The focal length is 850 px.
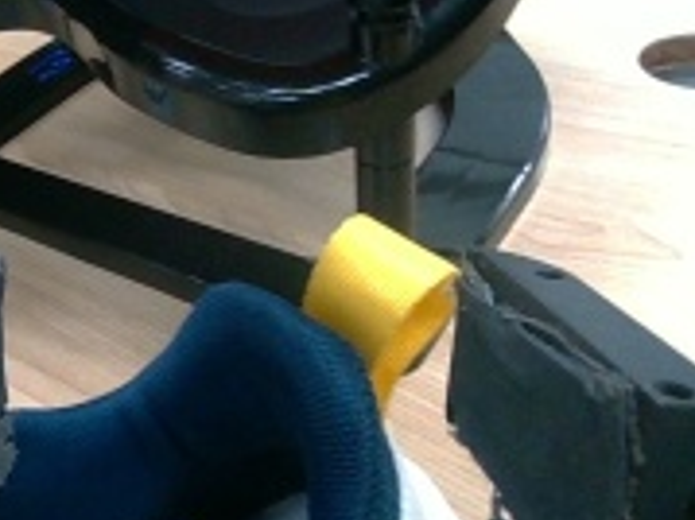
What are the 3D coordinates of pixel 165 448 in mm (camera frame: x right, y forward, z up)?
(-37, 168, -38)

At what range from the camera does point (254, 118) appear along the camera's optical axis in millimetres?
212

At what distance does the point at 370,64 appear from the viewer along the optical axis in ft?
0.687

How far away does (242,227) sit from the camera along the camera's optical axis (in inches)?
13.11

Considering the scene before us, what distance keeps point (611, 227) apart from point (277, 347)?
0.688 feet

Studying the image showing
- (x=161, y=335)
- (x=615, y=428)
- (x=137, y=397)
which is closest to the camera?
(x=615, y=428)

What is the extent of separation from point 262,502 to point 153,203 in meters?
0.196

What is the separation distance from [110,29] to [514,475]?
18.6 centimetres

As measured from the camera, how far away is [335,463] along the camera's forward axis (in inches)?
5.38

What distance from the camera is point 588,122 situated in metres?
0.376

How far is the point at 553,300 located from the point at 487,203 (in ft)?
0.743

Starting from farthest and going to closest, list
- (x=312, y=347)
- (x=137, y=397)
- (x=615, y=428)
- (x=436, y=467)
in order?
(x=436, y=467), (x=137, y=397), (x=312, y=347), (x=615, y=428)

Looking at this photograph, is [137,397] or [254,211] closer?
[137,397]

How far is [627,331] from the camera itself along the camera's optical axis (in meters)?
0.089

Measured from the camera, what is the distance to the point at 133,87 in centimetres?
23.3

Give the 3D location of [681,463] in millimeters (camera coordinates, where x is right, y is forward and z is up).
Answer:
(27, 78, -17)

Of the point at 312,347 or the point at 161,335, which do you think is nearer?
the point at 312,347

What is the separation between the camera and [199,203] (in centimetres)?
34.5

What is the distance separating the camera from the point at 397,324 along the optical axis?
14.2 centimetres

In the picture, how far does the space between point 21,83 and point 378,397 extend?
33.0cm

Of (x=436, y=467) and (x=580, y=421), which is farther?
(x=436, y=467)

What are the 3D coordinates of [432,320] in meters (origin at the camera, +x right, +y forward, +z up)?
(0.014, 0.151, -0.010)
